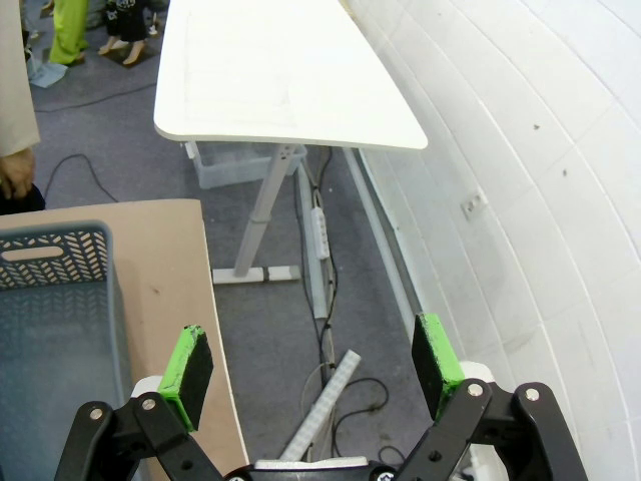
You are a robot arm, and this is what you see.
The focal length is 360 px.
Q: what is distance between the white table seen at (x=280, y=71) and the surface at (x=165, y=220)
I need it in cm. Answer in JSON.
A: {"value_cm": 47.6}
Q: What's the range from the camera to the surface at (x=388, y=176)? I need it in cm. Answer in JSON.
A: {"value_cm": 177.5}
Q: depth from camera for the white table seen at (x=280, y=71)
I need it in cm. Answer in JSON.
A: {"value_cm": 76.1}
